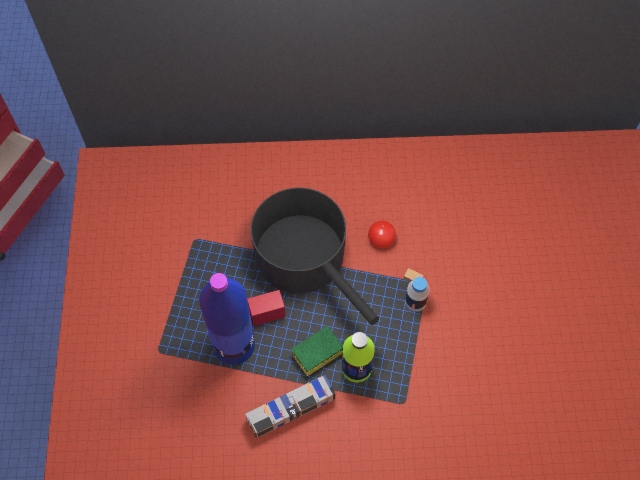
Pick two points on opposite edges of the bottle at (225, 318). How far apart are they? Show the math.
Physical size ~ 8.2 cm
Endpoints: (206, 323), (249, 313)
Size in pixels = sqrt((249 - 206)**2 + (323 - 313)**2) = 44 px
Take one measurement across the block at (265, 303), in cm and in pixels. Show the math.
Physical size ~ 5.8 cm
Endpoints: (262, 294), (270, 320)
Size in pixels = sqrt((270 - 262)**2 + (320 - 294)**2) = 27 px
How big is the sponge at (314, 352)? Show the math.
Physical size ~ 9.3 cm
Endpoints: (298, 363), (336, 338)
Size in pixels = sqrt((336 - 298)**2 + (363 - 338)**2) = 45 px
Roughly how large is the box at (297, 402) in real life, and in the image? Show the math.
Physical size ~ 17.9 cm
Endpoints: (250, 426), (331, 386)
Size in pixels = sqrt((331 - 250)**2 + (426 - 386)**2) = 90 px
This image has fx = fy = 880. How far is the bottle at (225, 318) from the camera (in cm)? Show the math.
Distance from the camera = focal length * physical size / size in pixels = 880 * 8.2 / 44 = 164.0 cm
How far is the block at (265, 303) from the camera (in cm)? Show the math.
Distance from the camera = focal length * physical size / size in pixels = 880 * 5.8 / 27 = 189.0 cm
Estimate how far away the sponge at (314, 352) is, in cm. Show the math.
Distance from the camera = focal length * physical size / size in pixels = 880 * 9.3 / 45 = 181.9 cm
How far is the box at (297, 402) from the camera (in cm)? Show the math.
Distance from the camera = focal length * physical size / size in pixels = 880 * 17.9 / 90 = 175.0 cm
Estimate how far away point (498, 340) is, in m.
1.837
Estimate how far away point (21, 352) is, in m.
2.815
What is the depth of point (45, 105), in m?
3.276
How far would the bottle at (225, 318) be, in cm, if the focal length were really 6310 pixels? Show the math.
Distance from the camera = focal length * physical size / size in pixels = 6310 * 8.2 / 44 = 1176.0 cm
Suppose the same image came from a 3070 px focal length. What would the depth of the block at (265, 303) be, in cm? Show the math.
Distance from the camera = focal length * physical size / size in pixels = 3070 * 5.8 / 27 = 659.5 cm
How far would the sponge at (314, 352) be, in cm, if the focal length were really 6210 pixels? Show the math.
Distance from the camera = focal length * physical size / size in pixels = 6210 * 9.3 / 45 = 1283.4 cm
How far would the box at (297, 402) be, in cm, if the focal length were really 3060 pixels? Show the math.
Distance from the camera = focal length * physical size / size in pixels = 3060 * 17.9 / 90 = 608.6 cm
